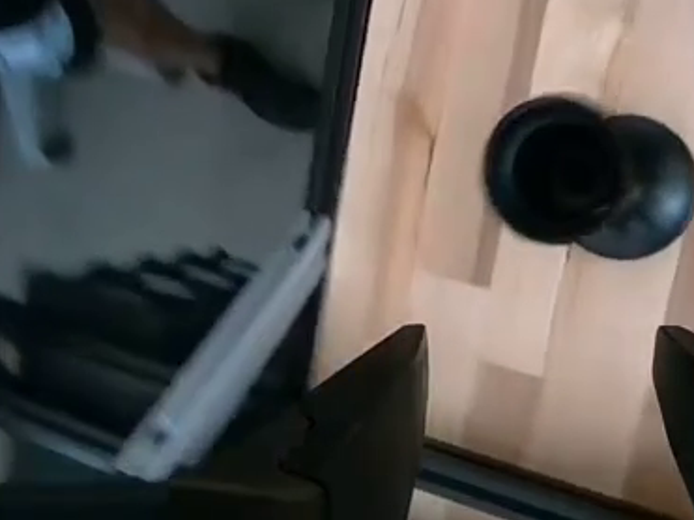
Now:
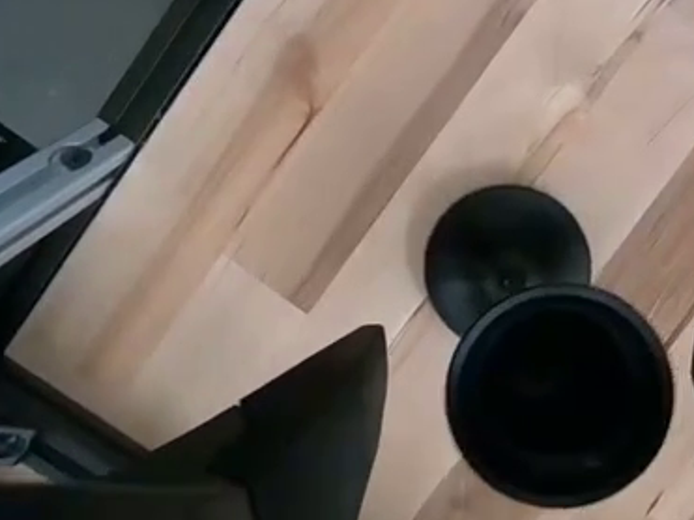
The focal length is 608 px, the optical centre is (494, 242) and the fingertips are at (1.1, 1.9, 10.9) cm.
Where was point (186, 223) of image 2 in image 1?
[384, 257]
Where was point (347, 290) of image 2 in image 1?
[509, 258]
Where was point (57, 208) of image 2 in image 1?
[302, 281]
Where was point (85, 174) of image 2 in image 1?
[310, 251]
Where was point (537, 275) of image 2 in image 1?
[640, 187]
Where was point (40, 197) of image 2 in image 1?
[289, 277]
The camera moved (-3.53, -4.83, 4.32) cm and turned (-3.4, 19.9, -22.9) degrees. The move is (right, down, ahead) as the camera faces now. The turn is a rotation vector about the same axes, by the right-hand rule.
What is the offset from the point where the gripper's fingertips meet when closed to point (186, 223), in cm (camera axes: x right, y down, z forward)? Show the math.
Same point in image 1: (384, 257)
Lens distortion: small
Without the rotation = (384, 257) rotated by (3.4, -19.9, 22.9) degrees = (158, 125)
Parallax in y = 125 - 223 = -98 px
Pixels from centre = 125 - 242 = -117 px
Depth = (focal length * move down - pixels from centre * move ahead) / parallax = (608 * (-4.83) - (-117) * 4.32) / (-98) = (-2936.64 - (-505.44)) / (-98) = -2431.2 / (-98) = 24.8 cm
Right of the camera = (x - centre x) * depth / focal length = (186 - 494) * 24.8 / 608 = -12.6 cm
Down from the camera = (y - centre y) * depth / focal length = (223 - 242) * 24.8 / 608 = -0.8 cm
From the fingertips = (right, down, depth) - fingertips = (-12.6, -0.8, 24.8) - (1.1, 1.9, 10.9) = (-13.7, -2.7, 13.9) cm
Between the fingers? no
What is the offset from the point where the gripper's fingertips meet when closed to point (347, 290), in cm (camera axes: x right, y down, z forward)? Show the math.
Same point in image 1: (509, 258)
Lens distortion: small
Without the rotation = (509, 258) rotated by (3.4, -19.9, 22.9) degrees = (296, 184)
Parallax in y = 184 - 290 = -106 px
Pixels from centre = 184 - 242 = -58 px
Depth = (focal length * move down - pixels from centre * move ahead) / parallax = (608 * (-4.83) - (-58) * 4.32) / (-106) = (-2936.64 - (-250.56)) / (-106) = -2686.08 / (-106) = 25.3 cm
Right of the camera = (x - centre x) * depth / focal length = (347 - 494) * 25.3 / 608 = -6.1 cm
Down from the camera = (y - centre y) * depth / focal length = (290 - 242) * 25.3 / 608 = 2.0 cm
From the fingertips = (right, down, depth) - fingertips = (-6.1, 2.0, 25.3) - (1.1, 1.9, 10.9) = (-7.2, 0.1, 14.4) cm
Between the fingers? no
